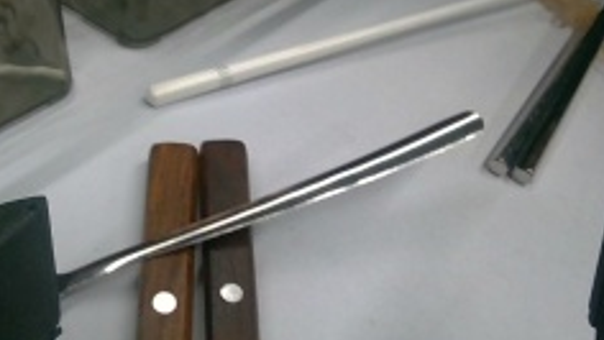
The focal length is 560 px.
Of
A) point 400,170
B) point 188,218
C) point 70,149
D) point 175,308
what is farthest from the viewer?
point 400,170

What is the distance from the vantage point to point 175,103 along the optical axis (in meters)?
0.216

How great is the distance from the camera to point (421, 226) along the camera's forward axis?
7.62 inches

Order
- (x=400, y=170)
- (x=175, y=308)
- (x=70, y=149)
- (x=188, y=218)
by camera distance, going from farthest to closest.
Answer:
1. (x=400, y=170)
2. (x=70, y=149)
3. (x=188, y=218)
4. (x=175, y=308)

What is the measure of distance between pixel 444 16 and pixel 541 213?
125 mm

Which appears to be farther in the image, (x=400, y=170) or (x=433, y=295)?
(x=400, y=170)

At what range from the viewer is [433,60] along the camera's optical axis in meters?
0.264

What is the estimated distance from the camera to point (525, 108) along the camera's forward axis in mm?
250

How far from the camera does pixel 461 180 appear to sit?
0.212 m

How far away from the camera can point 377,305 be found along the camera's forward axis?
6.67 inches

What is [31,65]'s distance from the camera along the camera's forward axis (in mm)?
187

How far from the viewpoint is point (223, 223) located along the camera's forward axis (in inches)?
6.35

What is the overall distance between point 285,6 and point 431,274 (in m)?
0.156

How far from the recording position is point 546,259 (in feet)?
0.633

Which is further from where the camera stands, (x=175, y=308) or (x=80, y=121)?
(x=80, y=121)

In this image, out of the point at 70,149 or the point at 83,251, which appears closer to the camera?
the point at 83,251

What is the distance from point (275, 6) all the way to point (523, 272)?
16.7cm

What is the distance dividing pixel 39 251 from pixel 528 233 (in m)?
0.170

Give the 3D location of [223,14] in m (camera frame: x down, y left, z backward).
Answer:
(-0.073, 0.037, -0.261)

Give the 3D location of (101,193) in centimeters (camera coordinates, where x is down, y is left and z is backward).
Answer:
(0.8, 6.6, -18.0)

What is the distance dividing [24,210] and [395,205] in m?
0.143

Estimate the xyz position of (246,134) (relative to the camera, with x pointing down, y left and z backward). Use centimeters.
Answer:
(-1.4, 2.1, -21.1)

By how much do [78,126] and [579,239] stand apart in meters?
0.185
